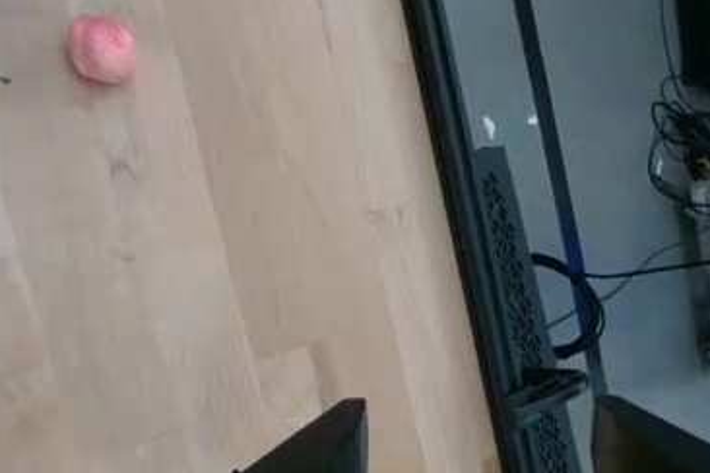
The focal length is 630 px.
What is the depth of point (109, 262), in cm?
30.3
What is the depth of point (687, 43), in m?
2.225
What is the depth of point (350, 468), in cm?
8.8
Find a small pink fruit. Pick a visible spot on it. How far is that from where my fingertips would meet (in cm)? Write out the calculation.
Where the fingertips would meet: pixel (476, 423), depth ≈ 10.9 cm
Small pink fruit: pixel (97, 39), depth ≈ 28.4 cm
Ahead = object depth - fingertip depth = 28.4 - 10.9 = 17.5 cm
Right of the fingertips ≈ -15.5 cm
Down from the fingertips ≈ -14.4 cm
Total distance = √(ahead² + right² + down²) = √(17.5² + (-15.5)² + (-14.4)²) = 27.5 cm
